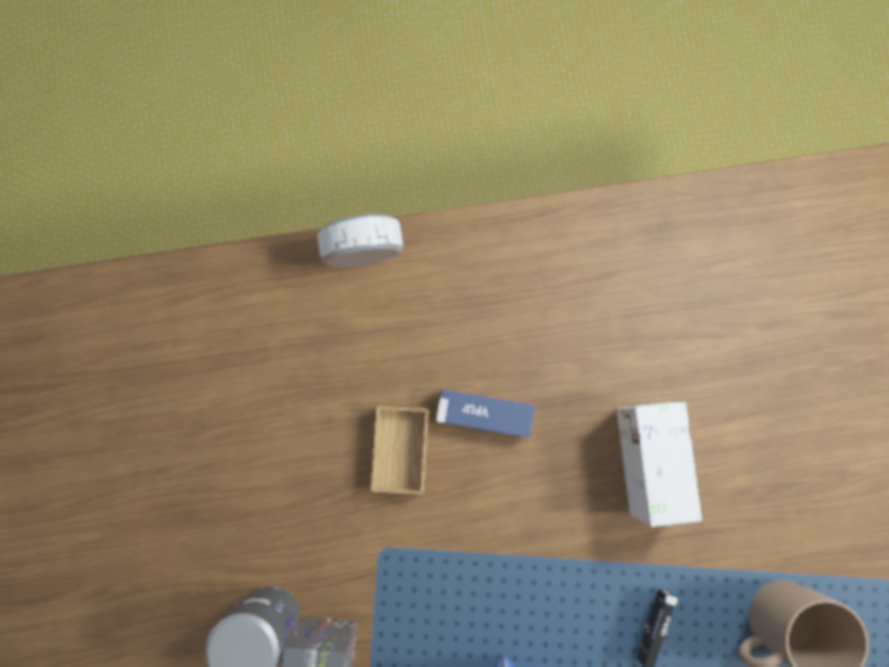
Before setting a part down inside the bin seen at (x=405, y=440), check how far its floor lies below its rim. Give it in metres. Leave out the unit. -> 0.024
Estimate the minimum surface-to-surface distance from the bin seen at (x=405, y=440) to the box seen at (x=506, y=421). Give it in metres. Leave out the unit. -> 0.010
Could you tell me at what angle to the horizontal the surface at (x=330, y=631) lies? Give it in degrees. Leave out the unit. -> 90
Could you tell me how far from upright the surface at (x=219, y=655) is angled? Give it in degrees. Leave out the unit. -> 90
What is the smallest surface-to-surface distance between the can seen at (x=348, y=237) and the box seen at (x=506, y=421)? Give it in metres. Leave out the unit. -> 0.149
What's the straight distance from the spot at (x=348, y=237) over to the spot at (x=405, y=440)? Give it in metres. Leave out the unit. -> 0.225
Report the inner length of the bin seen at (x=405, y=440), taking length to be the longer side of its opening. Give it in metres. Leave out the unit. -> 0.083
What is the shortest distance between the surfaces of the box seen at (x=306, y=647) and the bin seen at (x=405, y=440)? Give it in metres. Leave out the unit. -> 0.137
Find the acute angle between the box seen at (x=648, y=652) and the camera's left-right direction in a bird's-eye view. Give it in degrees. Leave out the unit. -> 70
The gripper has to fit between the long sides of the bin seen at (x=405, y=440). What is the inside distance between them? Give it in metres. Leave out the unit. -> 0.049
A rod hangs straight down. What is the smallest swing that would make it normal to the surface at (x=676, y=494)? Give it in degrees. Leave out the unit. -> 0
